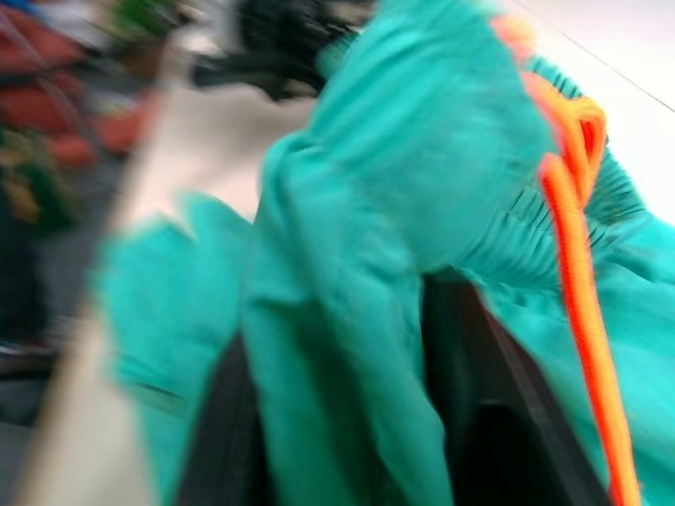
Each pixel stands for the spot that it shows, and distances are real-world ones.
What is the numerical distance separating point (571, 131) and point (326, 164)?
0.06 meters

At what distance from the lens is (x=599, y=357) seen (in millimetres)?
78

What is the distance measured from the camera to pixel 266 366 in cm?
6.2

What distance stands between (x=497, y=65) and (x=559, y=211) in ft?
0.10

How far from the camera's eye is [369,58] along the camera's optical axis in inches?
3.10

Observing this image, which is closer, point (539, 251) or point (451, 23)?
point (451, 23)

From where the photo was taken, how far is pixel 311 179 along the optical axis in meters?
0.07

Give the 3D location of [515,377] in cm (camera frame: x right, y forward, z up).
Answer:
(2.6, 6.1, -1.9)

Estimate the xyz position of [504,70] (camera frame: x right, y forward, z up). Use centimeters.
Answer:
(3.0, 7.5, 3.3)

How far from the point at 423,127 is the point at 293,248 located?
3.1 cm

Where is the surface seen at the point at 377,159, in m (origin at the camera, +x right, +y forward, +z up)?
(0.006, 0.068, 0.015)

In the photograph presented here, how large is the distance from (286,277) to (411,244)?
22mm

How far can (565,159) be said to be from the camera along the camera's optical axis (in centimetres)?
8.8

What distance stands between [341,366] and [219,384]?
0.059 ft

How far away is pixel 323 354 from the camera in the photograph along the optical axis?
61mm

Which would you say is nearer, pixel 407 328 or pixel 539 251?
pixel 407 328

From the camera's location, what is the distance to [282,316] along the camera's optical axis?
0.06 meters

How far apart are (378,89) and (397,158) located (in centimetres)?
1.6

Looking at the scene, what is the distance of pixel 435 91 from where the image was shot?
0.07 metres

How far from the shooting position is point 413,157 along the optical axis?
0.07m

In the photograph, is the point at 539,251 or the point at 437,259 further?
the point at 539,251
